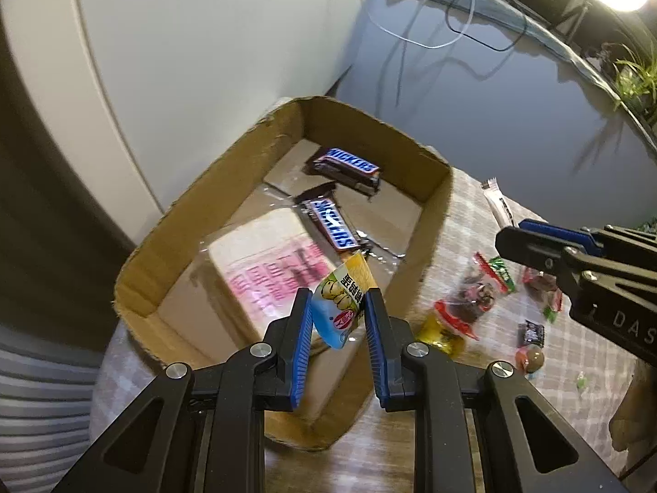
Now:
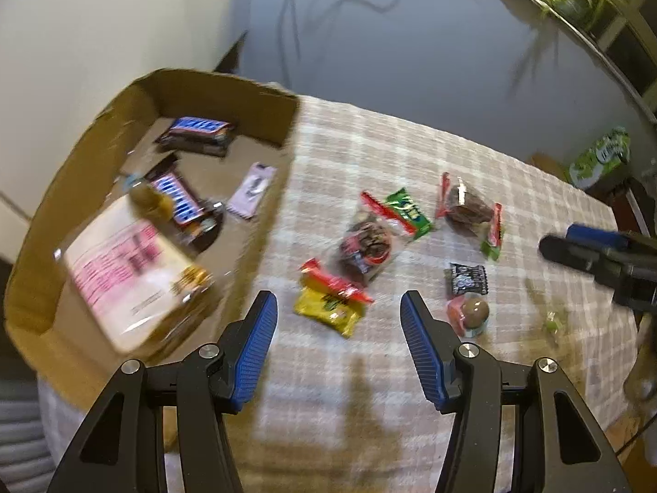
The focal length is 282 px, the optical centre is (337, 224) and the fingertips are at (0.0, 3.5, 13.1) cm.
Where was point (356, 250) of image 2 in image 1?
[474, 299]
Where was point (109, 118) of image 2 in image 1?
[267, 127]
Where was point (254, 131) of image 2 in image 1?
[398, 181]
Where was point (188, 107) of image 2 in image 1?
[336, 139]
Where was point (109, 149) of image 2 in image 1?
[259, 156]
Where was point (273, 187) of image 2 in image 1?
[421, 238]
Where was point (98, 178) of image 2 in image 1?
[244, 181]
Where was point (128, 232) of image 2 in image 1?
[293, 245]
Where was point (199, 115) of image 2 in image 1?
[350, 150]
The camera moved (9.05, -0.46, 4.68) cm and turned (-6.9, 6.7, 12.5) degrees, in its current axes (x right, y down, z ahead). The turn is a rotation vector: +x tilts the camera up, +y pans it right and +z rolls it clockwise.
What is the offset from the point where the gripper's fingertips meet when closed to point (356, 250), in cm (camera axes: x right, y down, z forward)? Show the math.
In image 1: (474, 299)
Lens distortion: too large to triangulate
Estimated depth ≈ 19.4 cm
Right of the camera = (x - centre x) * depth / focal length = (356 - 337) * 19.4 / 282 = 1.3 cm
Down from the camera = (y - centre y) * depth / focal length = (250 - 224) * 19.4 / 282 = 1.8 cm
From the fingertips = (right, down, depth) - fingertips = (1.3, 1.8, 19.4) - (0.0, 3.5, 13.1) = (1.3, -1.7, 6.3) cm
Is that point where the fingertips would close? no
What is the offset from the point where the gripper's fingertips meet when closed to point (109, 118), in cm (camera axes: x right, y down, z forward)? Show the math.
In image 1: (267, 127)
Lens distortion: too large to triangulate
Estimated depth ≈ 17.3 cm
Right of the camera ≈ -20.1 cm
Down from the camera ≈ -9.3 cm
From the fingertips = (right, down, depth) - fingertips = (-20.1, -9.3, 17.3) - (0.0, 3.5, 13.1) = (-20.1, -12.8, 4.2) cm
Is that point where the fingertips would close? no
